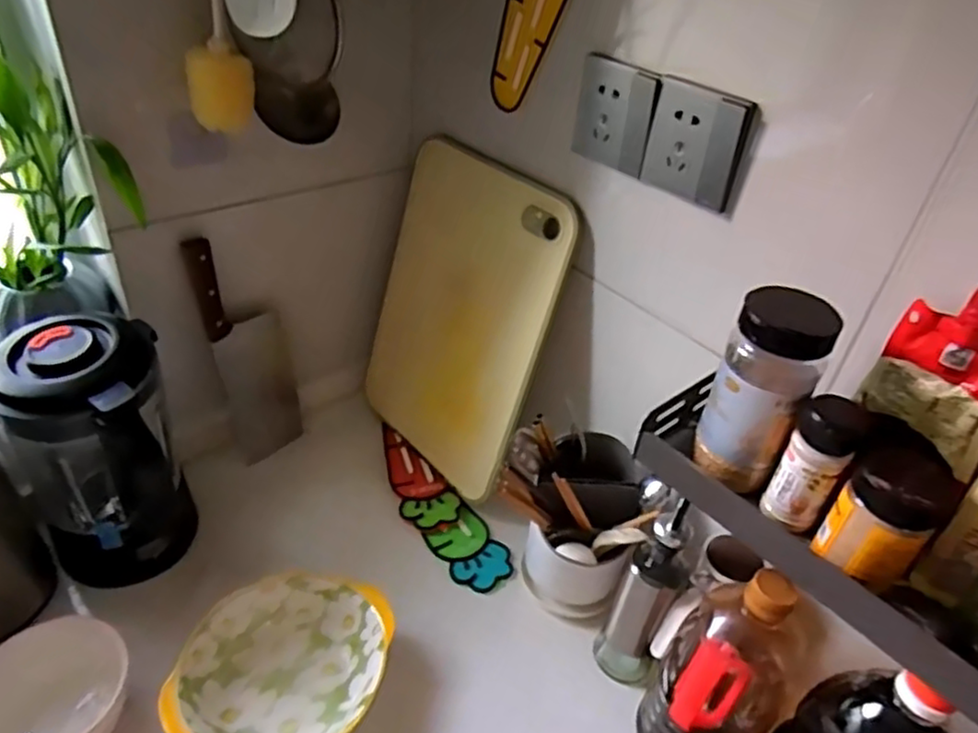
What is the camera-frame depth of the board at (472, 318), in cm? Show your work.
Opposite edges: (506, 165), (415, 450)
Physical span across the line of sight ≈ 36.5 cm
Apparent span = √((506 − 415)² + (450 − 165)²) = 299 px
Focal length ≈ 690 px
Distance = focal length × physical span / apparent span = 690 × 36.5 / 299 = 84.2 cm
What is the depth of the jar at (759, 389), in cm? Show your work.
Opposite edges: (803, 290), (719, 482)
Physical span across the line of sight ≈ 15.4 cm
Apparent span = √((803 − 719)² + (482 − 290)²) = 210 px
Distance = focal length × physical span / apparent span = 690 × 15.4 / 210 = 50.6 cm
